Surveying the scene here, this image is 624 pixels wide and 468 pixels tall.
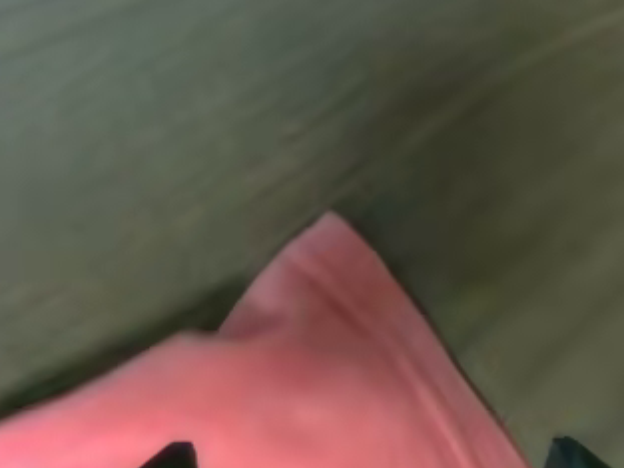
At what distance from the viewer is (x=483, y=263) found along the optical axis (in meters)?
0.173

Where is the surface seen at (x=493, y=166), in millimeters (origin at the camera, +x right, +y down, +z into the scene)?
(51, -19, 178)

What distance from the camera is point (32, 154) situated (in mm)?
208

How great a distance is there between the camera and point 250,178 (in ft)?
0.629

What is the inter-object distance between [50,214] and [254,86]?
0.237ft

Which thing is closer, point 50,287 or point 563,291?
point 563,291

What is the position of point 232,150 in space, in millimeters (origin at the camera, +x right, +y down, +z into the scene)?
(-23, -25, 195)

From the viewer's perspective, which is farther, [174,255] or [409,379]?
[174,255]

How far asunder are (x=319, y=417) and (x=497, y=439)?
0.155ft

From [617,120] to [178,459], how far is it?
148mm

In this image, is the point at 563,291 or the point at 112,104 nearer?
the point at 563,291

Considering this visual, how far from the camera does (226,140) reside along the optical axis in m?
0.196

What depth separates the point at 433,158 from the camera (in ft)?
0.598

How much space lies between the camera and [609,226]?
0.553 feet

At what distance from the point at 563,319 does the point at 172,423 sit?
11.0 centimetres

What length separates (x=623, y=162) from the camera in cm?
17.1

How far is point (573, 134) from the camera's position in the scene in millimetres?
175
